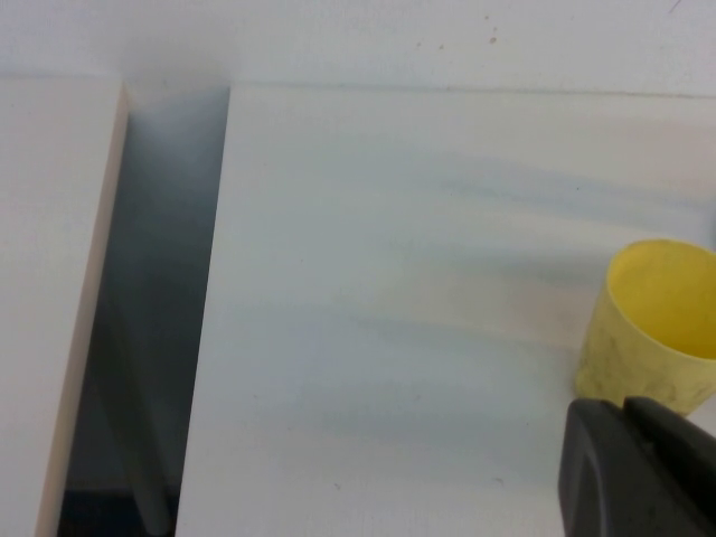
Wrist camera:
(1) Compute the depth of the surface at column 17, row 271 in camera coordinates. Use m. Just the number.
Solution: 0.45
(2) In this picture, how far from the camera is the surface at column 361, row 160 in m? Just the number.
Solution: 0.54
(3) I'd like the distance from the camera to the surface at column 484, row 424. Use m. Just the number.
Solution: 0.38
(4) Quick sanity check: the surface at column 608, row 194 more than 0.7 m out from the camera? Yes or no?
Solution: no
